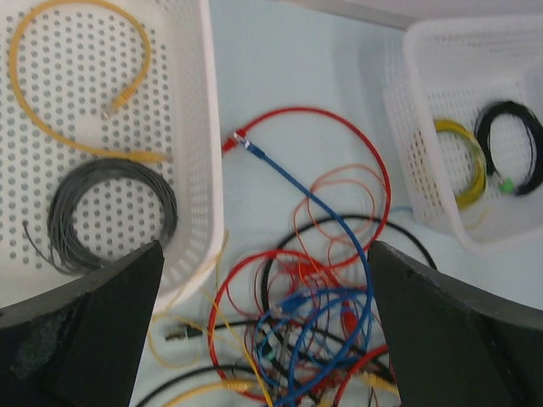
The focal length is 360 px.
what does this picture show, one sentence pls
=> It's a gripper's view of a messy heap of colored cables on a light surface, with white baskets holding other cables on either side.
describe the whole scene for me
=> A two-fingered black gripper is over a pale work surface with a tangled pile of red, blue, black and yellow cables. A white perforated basket on the left holds a yellow cable and a coiled dark cable. Another white basket at the upper right holds a yellow coil and a black coil.
Give an estimate of the distance between the spot at (214,155) and the white perforated basket at pixel (209,124).
=> 1.2 inches
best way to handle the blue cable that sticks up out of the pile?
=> Grip it gently, lift slowly, don't yank.
What's the depth of the spot at (214,155) in this frame?
=> 12.6 inches
What distance is the spot at (87,210) from the camera at?
=> 14.0 inches
